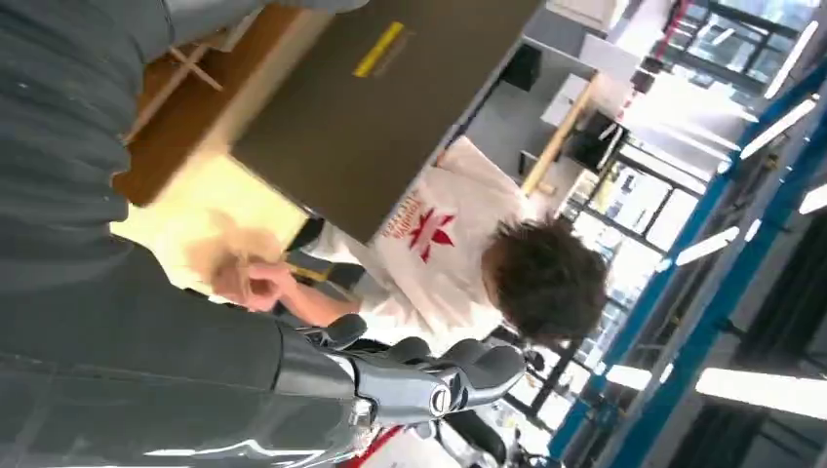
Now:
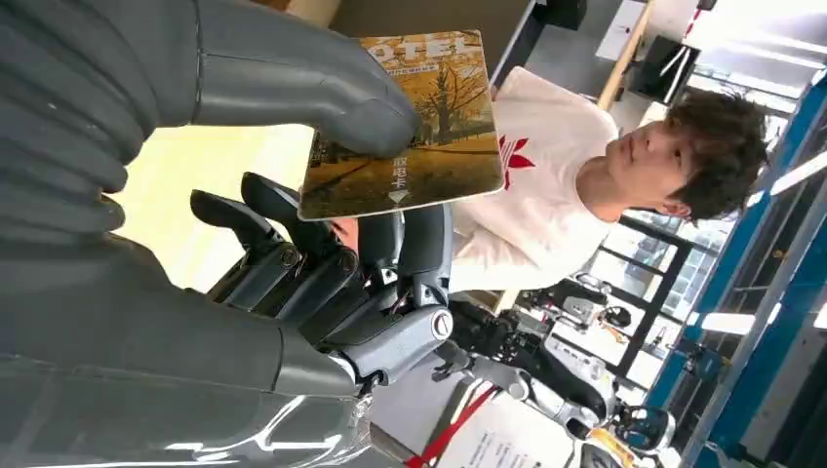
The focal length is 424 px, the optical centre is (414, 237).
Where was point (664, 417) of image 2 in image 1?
[557, 466]
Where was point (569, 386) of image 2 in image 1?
[474, 431]
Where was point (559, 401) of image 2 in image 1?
[463, 445]
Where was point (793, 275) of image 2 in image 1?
[685, 340]
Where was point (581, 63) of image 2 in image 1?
[528, 123]
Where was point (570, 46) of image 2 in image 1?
[520, 105]
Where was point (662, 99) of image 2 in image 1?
[595, 166]
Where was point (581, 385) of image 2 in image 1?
[486, 431]
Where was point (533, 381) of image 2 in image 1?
[442, 423]
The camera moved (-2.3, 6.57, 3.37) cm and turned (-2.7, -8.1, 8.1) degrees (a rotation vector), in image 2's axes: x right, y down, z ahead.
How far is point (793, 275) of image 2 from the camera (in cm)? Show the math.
Same point in image 1: (685, 340)
Lens distortion: small
With the camera's turn undone = (685, 340) rotated by (2.7, 8.1, -8.1) degrees = (788, 282)
Parallax in y = 282 - 275 = 7 px, too small to triangulate
Depth ≈ 362.4 cm
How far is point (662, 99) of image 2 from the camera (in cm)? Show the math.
Same point in image 1: (595, 166)
Lens distortion: small
With the camera's turn undone = (595, 166) rotated by (2.7, 8.1, -8.1) degrees = (659, 108)
Parallax in y = 108 - 99 = 9 px, too small to triangulate
Depth ≈ 289.8 cm
